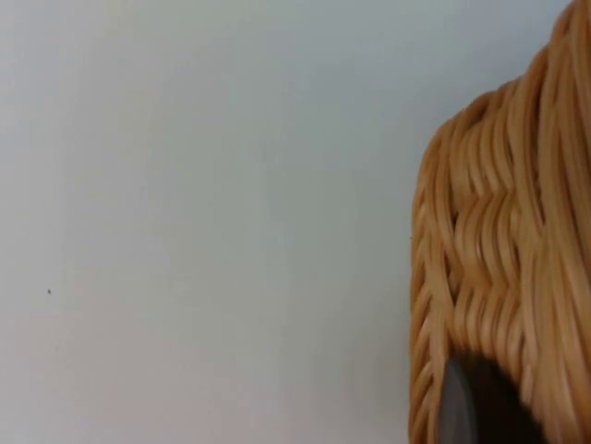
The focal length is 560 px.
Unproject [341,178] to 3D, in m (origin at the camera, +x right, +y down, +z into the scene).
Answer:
(0.015, -0.019, 0.199)

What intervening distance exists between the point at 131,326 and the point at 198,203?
0.045m

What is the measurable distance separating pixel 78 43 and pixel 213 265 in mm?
81

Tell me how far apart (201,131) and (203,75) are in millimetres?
19

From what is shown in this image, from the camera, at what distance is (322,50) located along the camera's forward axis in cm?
19.9

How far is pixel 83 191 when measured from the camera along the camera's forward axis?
17.7 cm

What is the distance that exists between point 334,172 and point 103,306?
0.088m

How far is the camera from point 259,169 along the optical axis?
19.4 cm

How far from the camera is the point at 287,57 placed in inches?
7.74

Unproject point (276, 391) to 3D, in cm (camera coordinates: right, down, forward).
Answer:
(-0.8, 5.5, 19.5)

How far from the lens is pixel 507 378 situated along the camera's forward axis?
4.16 inches

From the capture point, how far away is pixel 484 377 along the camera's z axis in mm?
106

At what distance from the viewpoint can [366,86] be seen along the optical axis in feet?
0.665

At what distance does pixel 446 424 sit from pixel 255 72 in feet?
0.426

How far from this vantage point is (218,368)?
0.191 metres

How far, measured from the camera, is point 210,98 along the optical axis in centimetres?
19.0

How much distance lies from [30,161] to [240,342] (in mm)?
87

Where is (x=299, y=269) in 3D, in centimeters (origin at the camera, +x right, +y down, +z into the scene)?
(0.0, 1.3, 19.5)
